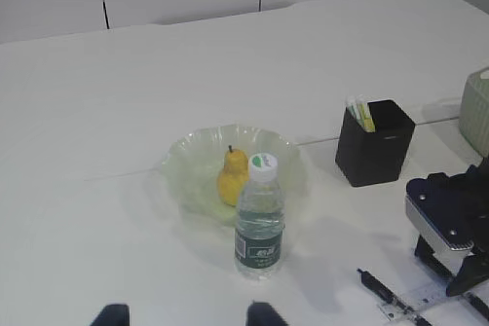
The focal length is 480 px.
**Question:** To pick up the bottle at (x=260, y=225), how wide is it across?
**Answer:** Approximately 5.4 centimetres

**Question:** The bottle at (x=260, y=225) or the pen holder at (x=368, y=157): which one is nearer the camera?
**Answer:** The bottle

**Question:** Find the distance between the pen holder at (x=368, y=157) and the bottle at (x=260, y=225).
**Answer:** Approximately 25.3 centimetres

